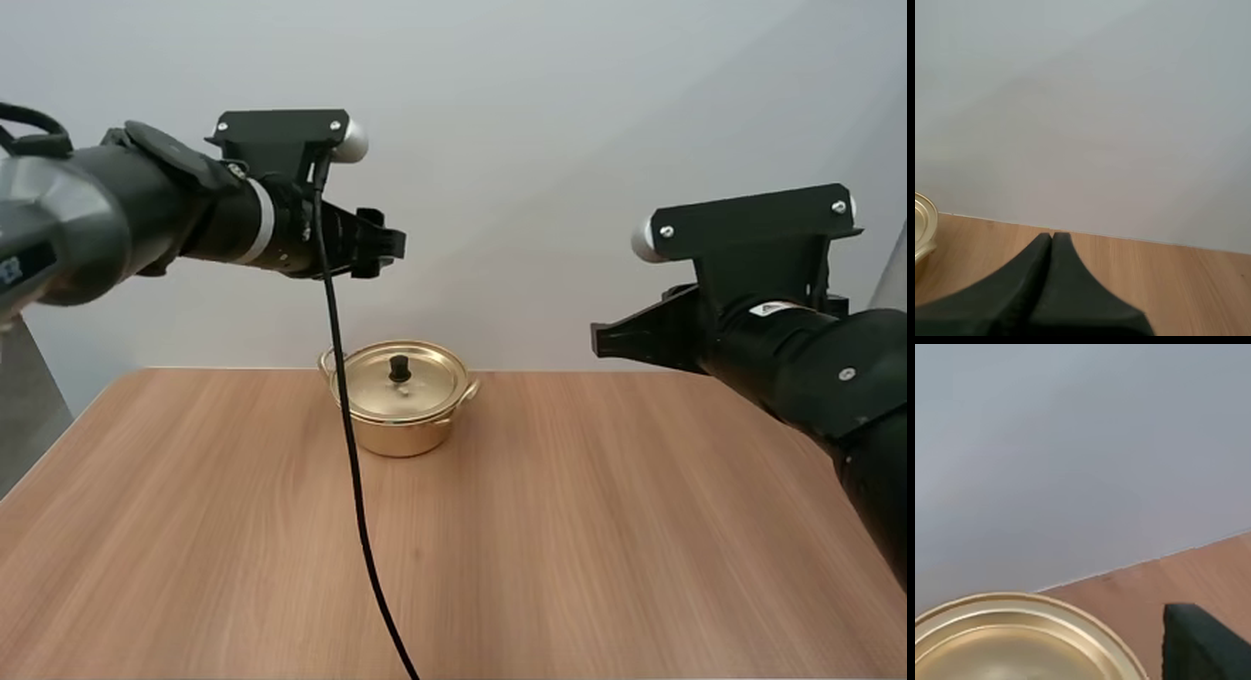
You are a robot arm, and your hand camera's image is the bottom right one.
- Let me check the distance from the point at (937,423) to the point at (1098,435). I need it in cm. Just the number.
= 10.5
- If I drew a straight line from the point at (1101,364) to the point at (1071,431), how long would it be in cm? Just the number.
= 4.7
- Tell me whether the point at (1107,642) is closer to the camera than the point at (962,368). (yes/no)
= no
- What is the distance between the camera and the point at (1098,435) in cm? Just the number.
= 37.0
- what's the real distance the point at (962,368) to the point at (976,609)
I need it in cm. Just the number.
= 14.7
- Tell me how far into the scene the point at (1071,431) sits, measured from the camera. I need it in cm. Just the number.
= 35.7
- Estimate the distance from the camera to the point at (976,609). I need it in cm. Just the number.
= 36.0
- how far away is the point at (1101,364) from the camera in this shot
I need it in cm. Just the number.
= 33.1
